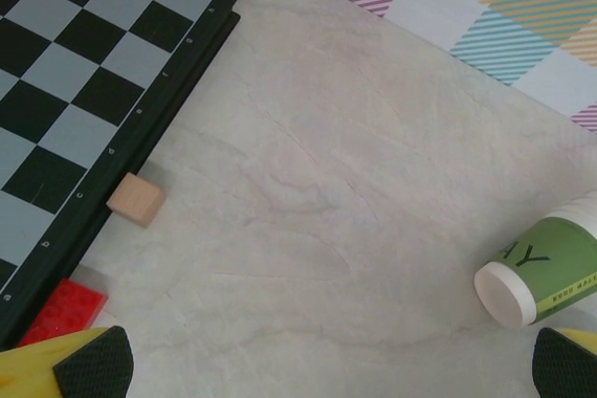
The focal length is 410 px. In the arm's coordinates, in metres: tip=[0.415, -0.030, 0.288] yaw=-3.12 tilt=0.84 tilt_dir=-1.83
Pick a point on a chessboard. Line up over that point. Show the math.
Chessboard: at (112, 26)
Where the gripper would land: (233, 344)
Gap right in the image ≈ -0.122 m
Gap up in the image ≈ 0.251 m
Image right, in the arm's axes = (cos(yaw), sin(yaw)) = (cos(-3.12), sin(-3.12)) = (-1.000, -0.022)
Image up, in the arm's axes = (-sin(yaw), cos(yaw)) = (0.022, -1.000)
Move = gap right × image right + gap up × image up = -0.122 × (-1.000, -0.022) + 0.251 × (0.022, -1.000) = (0.128, -0.248) m
Goal = tip + move = (0.415, -0.030) + (0.128, -0.248) = (0.543, -0.278) m
Length of the move = √(0.128² + (-0.248)²) = 0.279 m
Lined up before the move (within 0.02 m)? 0.279 ≥ 0.02, so no
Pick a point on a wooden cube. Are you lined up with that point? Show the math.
Wooden cube: at (136, 199)
Where the gripper would land: (233, 344)
Gap right in the image ≈ -0.084 m
Gap up in the image ≈ 0.106 m
Image right, in the arm's axes = (cos(yaw), sin(yaw)) = (cos(-3.12), sin(-3.12)) = (-1.000, -0.022)
Image up, in the arm's axes = (-sin(yaw), cos(yaw)) = (0.022, -1.000)
Move = gap right × image right + gap up × image up = -0.084 × (-1.000, -0.022) + 0.106 × (0.022, -1.000) = (0.086, -0.104) m
Goal = tip + move = (0.415, -0.030) + (0.086, -0.104) = (0.501, -0.134) m
Length of the move = √(0.086² + (-0.104)²) = 0.135 m
Lined up (within 0.02 m)? 0.135 ≥ 0.02, so no
